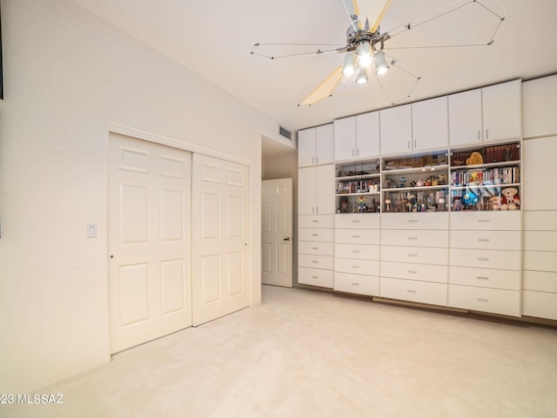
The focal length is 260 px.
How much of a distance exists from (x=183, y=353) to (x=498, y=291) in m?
3.55

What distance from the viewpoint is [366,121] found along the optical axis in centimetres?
387

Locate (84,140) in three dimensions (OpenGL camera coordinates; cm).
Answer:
(-156, 56, -215)

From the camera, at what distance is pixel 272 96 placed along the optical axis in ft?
11.1

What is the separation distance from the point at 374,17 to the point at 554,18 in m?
1.71

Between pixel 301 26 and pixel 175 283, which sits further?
pixel 175 283

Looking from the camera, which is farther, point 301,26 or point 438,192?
point 438,192

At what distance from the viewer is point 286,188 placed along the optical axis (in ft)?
16.0

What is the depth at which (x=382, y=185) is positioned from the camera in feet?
12.4

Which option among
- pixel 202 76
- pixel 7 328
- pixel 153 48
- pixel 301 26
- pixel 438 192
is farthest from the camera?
pixel 438 192

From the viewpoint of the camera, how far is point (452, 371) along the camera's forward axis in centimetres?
201

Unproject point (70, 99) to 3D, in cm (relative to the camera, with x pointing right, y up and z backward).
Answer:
(-161, 86, -207)

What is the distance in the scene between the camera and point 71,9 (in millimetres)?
2075

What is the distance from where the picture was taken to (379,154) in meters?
3.76

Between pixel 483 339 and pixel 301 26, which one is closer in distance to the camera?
pixel 301 26

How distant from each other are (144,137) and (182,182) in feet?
1.97

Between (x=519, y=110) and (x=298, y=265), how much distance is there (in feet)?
12.3

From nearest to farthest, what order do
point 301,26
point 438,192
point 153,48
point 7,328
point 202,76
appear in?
point 7,328
point 301,26
point 153,48
point 202,76
point 438,192

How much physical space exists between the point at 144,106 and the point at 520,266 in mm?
4419

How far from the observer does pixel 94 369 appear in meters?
2.12

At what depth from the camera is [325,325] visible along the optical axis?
9.86 feet

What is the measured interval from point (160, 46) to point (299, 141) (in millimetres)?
2619

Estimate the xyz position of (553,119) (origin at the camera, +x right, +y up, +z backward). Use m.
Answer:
(3.12, 1.01, -2.73)
